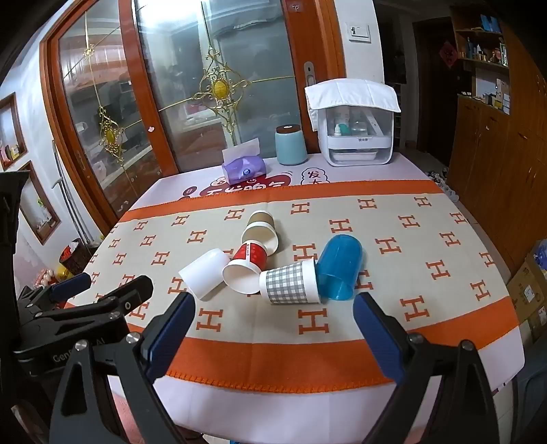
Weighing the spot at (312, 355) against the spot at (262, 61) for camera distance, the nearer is the spot at (312, 355).
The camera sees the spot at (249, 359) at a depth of 10.4 inches.
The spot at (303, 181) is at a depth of 24.5 inches.
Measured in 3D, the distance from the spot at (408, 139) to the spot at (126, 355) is 144.2 inches.
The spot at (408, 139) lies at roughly 100.5 inches from the camera.
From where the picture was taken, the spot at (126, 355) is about 2.4 inches away.
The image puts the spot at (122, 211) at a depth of 49.9 inches.
